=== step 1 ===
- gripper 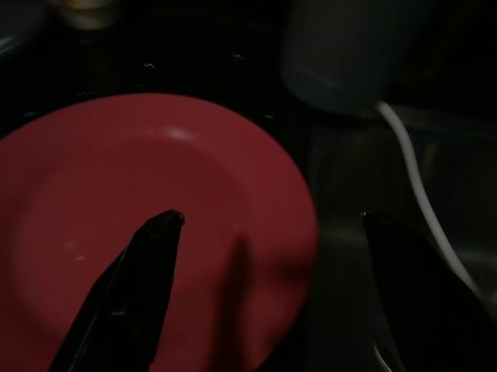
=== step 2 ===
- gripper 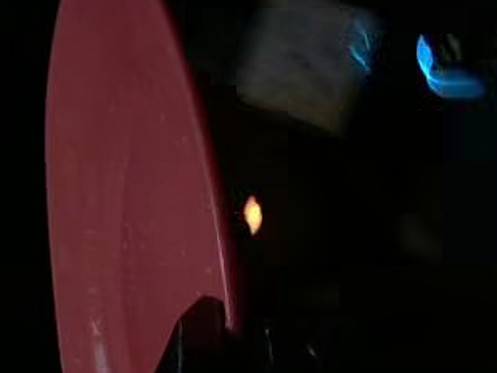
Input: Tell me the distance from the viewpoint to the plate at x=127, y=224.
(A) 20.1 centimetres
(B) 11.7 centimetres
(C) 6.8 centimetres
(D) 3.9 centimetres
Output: A
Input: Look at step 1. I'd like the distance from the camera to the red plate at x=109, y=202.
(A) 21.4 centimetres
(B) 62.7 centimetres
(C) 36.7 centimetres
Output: A
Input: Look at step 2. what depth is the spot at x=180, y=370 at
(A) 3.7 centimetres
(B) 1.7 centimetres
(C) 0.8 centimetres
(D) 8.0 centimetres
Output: D
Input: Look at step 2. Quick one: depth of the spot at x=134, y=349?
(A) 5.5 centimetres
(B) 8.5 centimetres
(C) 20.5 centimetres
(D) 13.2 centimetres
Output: C
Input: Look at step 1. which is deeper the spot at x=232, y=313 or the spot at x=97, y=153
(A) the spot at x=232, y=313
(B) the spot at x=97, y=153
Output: B
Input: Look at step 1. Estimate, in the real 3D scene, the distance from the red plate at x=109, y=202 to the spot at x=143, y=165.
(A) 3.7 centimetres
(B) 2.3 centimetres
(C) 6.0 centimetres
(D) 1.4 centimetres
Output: A
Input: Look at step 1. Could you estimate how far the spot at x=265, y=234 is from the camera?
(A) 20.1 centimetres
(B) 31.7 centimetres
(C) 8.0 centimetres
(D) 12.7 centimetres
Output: A
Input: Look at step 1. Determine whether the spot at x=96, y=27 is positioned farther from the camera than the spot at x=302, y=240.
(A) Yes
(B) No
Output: A
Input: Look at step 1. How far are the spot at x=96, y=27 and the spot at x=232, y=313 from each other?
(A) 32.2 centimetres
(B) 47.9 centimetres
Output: A
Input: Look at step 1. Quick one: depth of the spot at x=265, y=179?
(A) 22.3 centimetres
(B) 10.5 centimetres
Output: A
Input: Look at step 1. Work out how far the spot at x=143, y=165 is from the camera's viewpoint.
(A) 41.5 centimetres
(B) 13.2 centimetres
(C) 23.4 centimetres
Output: C
